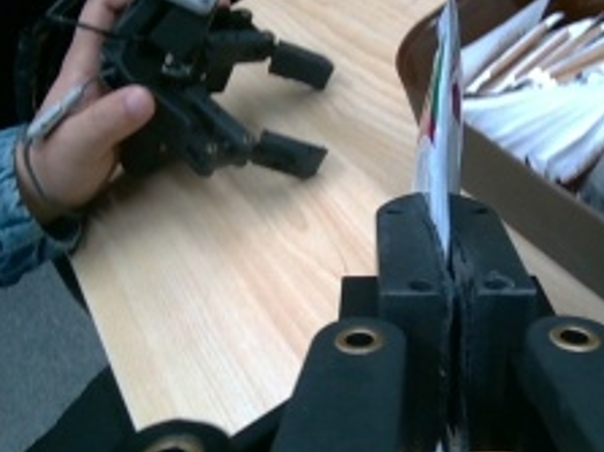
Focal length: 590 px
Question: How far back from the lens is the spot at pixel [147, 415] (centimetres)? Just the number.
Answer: 30.4

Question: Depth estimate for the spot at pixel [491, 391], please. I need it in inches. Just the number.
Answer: 3.0

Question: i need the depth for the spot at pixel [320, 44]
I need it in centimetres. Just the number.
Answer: 43.7

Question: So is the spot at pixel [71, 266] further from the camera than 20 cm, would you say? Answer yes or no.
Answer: yes

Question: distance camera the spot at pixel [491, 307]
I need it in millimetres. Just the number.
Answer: 73

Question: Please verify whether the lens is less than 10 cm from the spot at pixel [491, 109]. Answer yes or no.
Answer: no

